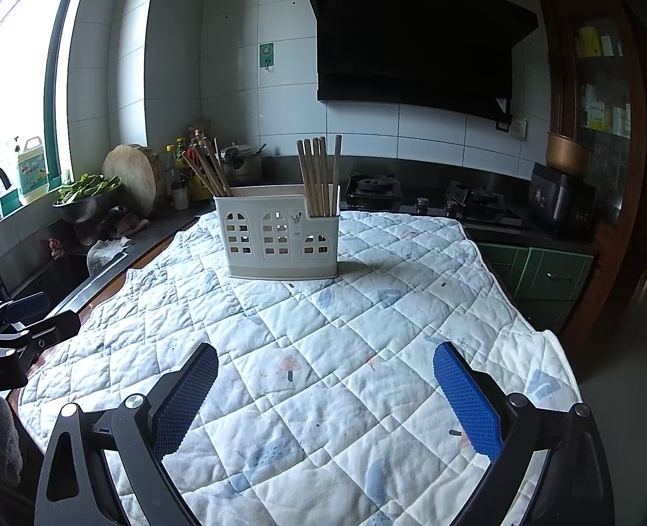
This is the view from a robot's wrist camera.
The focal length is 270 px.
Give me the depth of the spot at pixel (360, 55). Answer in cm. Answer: 86.8 centimeters
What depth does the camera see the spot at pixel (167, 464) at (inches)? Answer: 6.4 inches
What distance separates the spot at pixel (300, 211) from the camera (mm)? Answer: 385 millimeters
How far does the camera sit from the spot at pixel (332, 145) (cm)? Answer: 117.2 centimeters
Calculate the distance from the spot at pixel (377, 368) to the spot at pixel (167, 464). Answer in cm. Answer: 24.5 centimeters
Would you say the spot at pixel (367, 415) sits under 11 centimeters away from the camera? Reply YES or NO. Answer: NO
